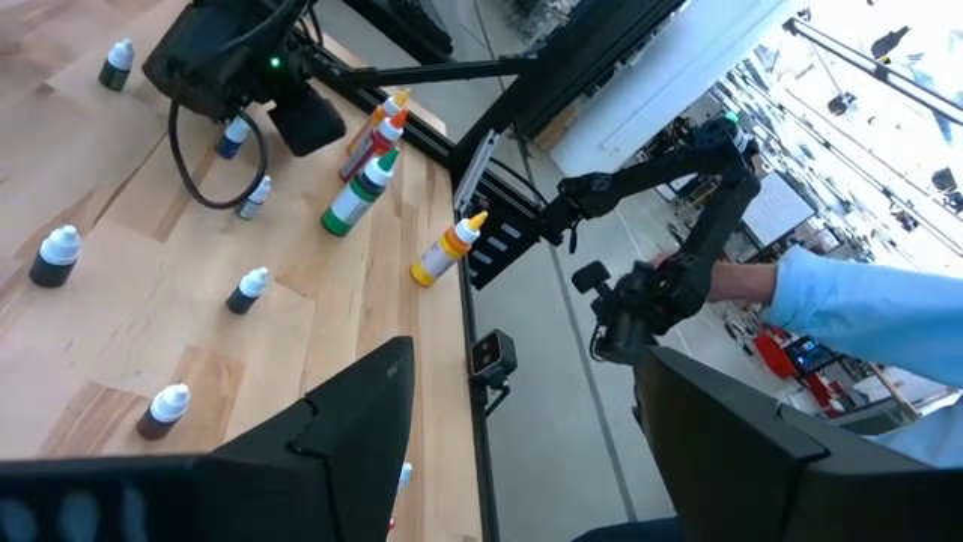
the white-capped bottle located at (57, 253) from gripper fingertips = 32.1cm
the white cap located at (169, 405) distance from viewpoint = 27.6cm
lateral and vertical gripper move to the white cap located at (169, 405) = left: 19.1cm and down: 10.8cm
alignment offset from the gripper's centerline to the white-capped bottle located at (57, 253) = left: 26.6cm and down: 3.0cm
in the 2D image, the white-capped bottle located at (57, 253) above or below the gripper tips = above
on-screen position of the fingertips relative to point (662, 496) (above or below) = above
